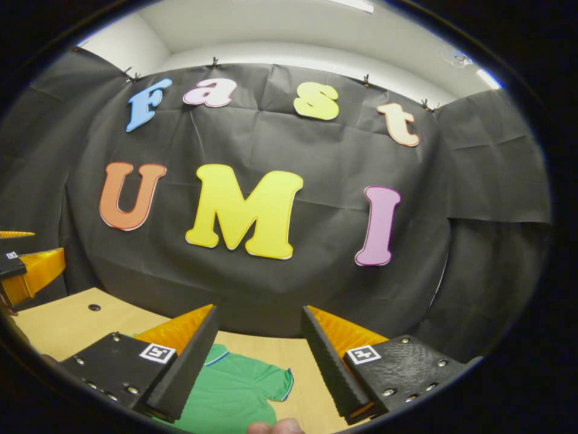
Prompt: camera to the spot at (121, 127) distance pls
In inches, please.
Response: Maybe 20.9 inches.

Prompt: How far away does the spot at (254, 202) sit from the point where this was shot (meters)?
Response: Approximately 0.595 meters.

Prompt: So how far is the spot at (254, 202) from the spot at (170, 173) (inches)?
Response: Around 12.9 inches, point to point.

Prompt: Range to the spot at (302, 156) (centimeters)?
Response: Roughly 64.2 centimeters.

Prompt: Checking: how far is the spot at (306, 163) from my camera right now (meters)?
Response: 0.638 meters, roughly.

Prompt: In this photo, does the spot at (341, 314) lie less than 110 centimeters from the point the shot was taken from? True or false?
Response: True

